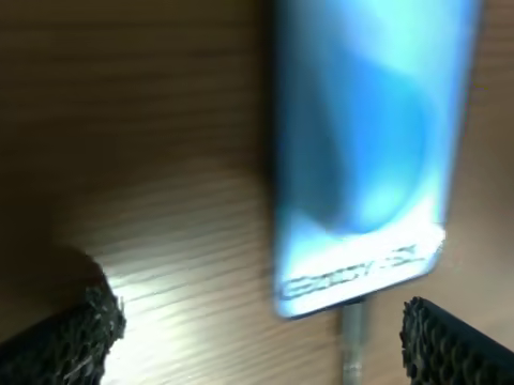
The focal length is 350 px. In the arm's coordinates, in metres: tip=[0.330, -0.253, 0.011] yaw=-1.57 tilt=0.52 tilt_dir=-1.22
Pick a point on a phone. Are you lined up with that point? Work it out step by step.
Phone: at (369, 150)
Spot straight below the gripper: (231, 285)
Gap right in the picture: about 0.044 m
Gap up in the picture: about 0.041 m
Picture right, in the arm's axes = (cos(yaw), sin(yaw)) = (cos(-1.57), sin(-1.57)) = (0.001, -1.000)
Picture up, in the arm's axes = (-sin(yaw), cos(yaw)) = (1.000, 0.001)
Move = gap right * picture right + gap up * picture up = 0.044 * (0.001, -1.000) + 0.041 * (1.000, 0.001) = (0.041, -0.044) m
Goal = tip + move = (0.330, -0.253) + (0.041, -0.044) = (0.371, -0.297) m
Distance to move = sqrt(0.041^2 + (-0.044)^2) = 0.060 m
Lined up (within 0.02 m)? 0.060 >= 0.02, so no
